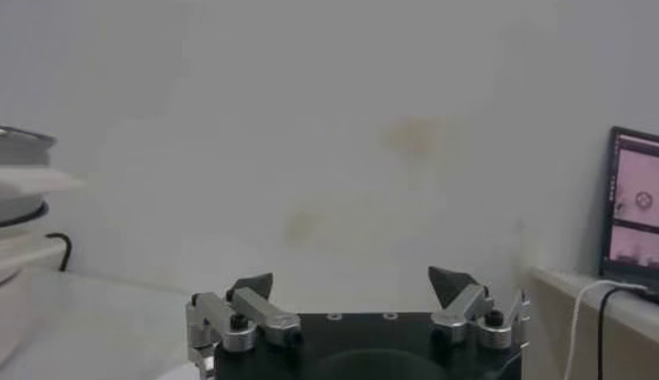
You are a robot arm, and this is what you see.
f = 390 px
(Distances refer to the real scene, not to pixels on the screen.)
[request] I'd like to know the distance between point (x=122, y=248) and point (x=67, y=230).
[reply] approx. 0.092m
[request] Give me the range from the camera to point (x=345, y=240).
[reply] approx. 0.643m
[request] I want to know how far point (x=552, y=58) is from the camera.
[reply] approx. 0.651m
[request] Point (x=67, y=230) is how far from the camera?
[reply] approx. 0.622m
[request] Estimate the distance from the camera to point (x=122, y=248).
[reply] approx. 0.626m
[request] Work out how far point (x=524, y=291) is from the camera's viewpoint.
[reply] approx. 0.661m
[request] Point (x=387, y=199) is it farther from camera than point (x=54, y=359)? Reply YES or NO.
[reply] YES
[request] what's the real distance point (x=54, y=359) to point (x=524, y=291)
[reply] approx. 0.675m
